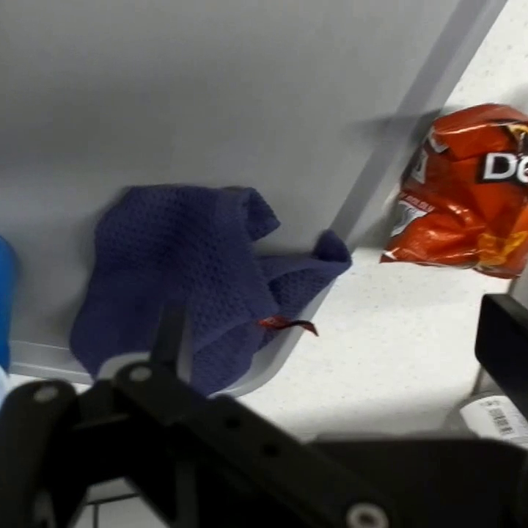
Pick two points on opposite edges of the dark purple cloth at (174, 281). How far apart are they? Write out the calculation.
Real size ≈ 15.2 cm
Endpoints: (94, 268), (306, 304)
Size in pixels = √((306 - 94)² + (304 - 268)²) = 215 px
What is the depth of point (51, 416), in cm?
9.8
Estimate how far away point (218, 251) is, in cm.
30.7
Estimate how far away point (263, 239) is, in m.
0.397
